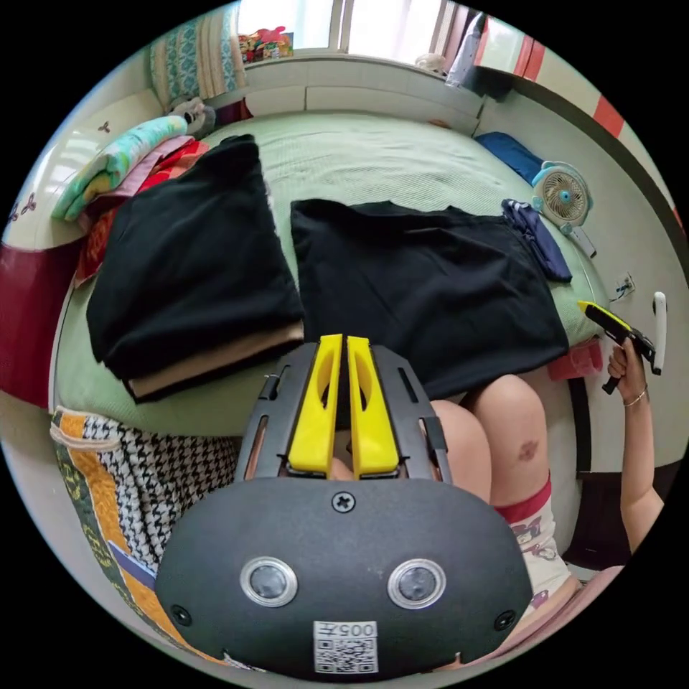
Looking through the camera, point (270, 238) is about 0.280 m away.
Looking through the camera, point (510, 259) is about 0.440 m away.
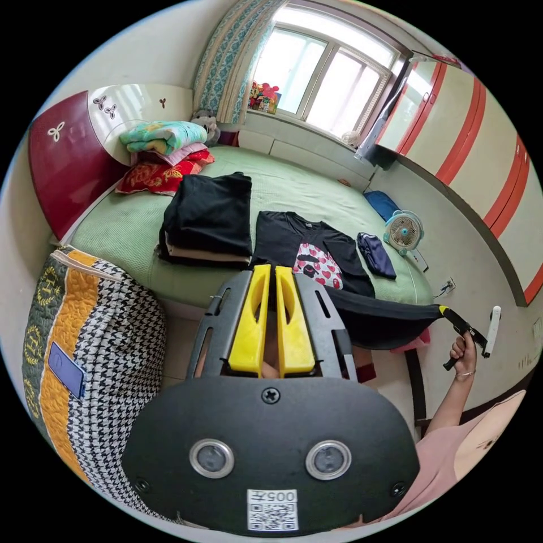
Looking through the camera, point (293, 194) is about 1.152 m away.
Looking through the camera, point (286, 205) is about 0.993 m away.
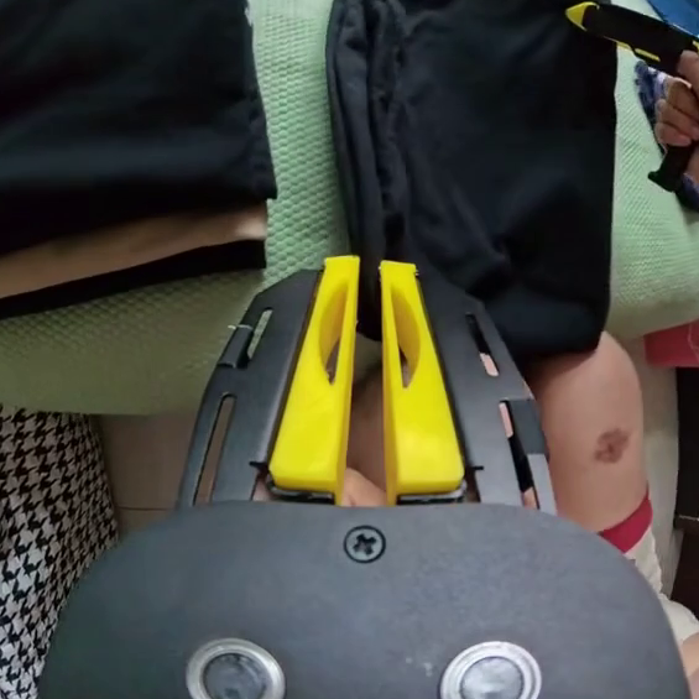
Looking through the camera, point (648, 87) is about 0.388 m away.
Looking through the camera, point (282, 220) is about 0.286 m away.
